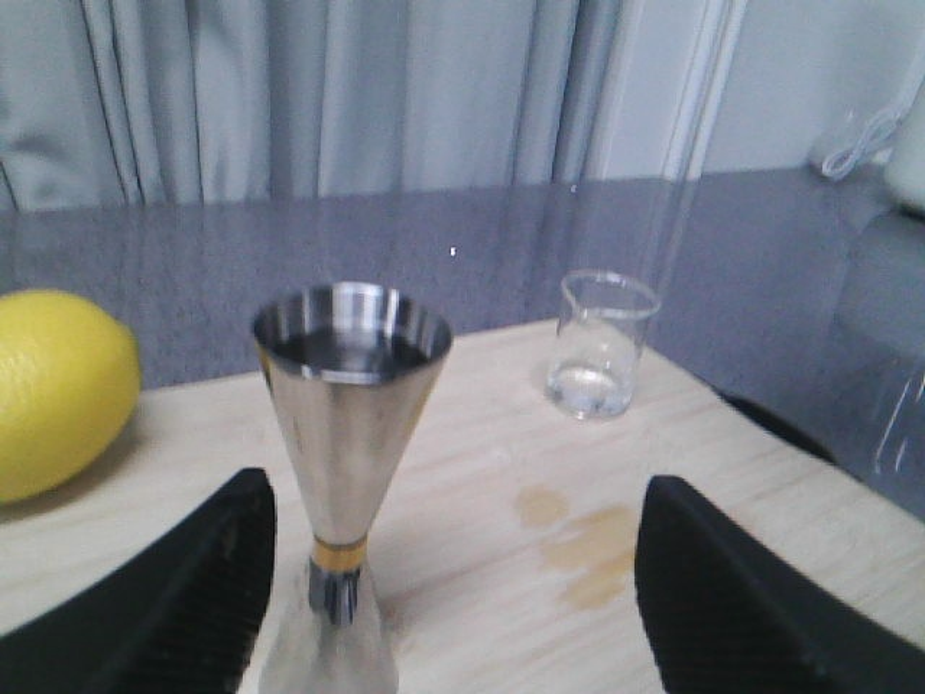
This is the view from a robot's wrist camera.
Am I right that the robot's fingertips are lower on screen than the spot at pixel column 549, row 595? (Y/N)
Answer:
N.
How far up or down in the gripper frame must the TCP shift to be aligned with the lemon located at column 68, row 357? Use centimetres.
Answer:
Shift 3.0 centimetres down.
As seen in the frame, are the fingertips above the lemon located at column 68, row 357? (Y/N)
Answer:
N.
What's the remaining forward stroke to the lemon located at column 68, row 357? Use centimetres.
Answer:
Around 13.5 centimetres forward.
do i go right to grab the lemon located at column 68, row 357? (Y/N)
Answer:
N.
